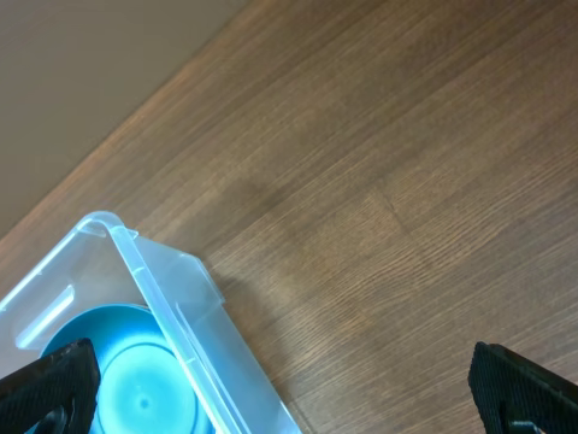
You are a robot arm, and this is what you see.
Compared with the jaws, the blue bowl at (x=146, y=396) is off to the left.
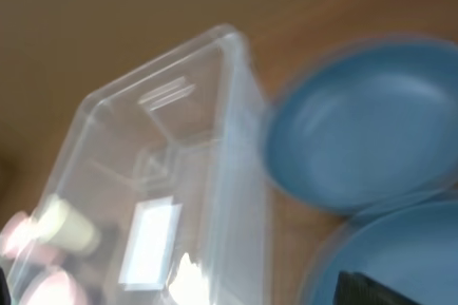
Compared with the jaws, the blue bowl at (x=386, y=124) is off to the right.
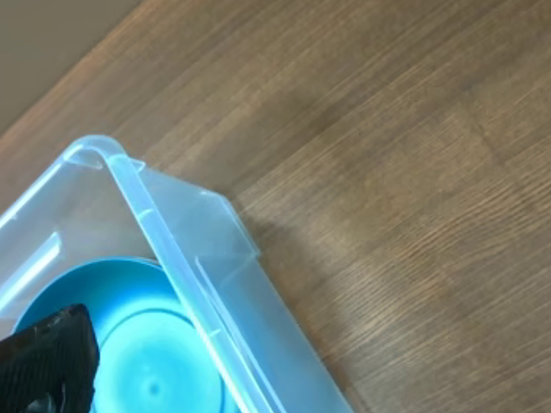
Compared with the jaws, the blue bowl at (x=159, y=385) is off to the left.
